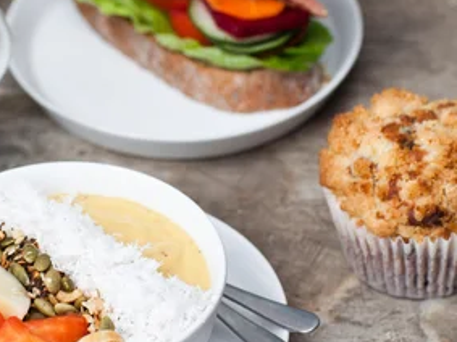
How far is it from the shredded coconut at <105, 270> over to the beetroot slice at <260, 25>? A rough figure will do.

0.22 m.

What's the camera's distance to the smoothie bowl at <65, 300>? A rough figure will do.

0.89 m.

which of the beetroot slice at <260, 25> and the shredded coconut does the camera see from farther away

The beetroot slice.

